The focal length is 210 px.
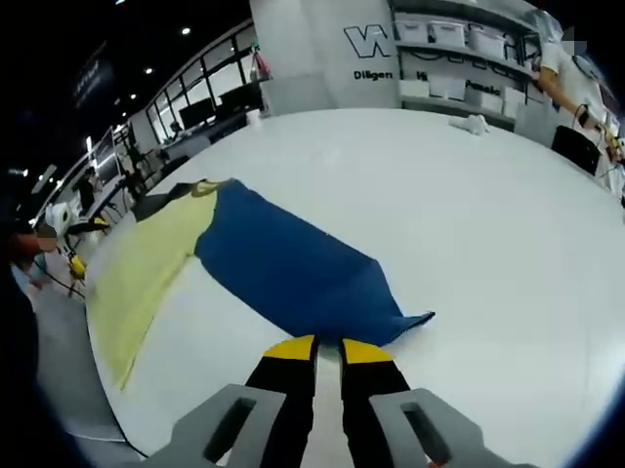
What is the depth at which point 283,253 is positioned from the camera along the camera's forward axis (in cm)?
22.2

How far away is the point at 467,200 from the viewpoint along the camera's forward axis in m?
0.236

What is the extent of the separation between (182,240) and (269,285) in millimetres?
200

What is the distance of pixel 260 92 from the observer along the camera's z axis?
2.003 meters

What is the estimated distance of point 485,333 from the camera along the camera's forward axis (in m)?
0.121

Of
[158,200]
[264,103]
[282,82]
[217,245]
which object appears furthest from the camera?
[264,103]

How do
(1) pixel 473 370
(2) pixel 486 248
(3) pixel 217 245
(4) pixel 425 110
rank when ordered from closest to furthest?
(1) pixel 473 370
(2) pixel 486 248
(3) pixel 217 245
(4) pixel 425 110

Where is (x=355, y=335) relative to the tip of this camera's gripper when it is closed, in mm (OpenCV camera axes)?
(13, 15, 20)

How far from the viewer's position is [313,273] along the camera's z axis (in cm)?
19.7

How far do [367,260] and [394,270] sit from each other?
0.027 meters

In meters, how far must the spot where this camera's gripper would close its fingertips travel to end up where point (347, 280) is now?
0.061

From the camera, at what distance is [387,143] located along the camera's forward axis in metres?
0.407

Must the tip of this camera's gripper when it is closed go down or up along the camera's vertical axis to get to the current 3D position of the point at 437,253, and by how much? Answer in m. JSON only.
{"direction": "up", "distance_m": 0.045}

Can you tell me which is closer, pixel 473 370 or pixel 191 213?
pixel 473 370

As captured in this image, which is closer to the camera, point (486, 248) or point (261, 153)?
point (486, 248)

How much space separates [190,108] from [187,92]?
8.302ft

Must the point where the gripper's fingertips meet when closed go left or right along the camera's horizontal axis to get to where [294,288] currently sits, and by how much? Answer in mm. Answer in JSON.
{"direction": "left", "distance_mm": 39}

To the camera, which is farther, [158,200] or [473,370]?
[158,200]

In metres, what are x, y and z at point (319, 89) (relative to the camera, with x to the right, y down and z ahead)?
(-0.026, -1.006, 1.061)

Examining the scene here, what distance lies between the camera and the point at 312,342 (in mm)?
98

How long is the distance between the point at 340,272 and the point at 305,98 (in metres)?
1.276

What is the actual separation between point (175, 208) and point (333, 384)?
468 mm

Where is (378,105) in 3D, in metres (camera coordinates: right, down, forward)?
(0.651, -1.658, 2.002)

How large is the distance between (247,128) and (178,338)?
3.401 feet

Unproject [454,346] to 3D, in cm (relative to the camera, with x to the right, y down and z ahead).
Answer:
(10.2, 8.0, 12.3)

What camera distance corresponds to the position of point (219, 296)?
19.7 centimetres

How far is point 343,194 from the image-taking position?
0.285 metres
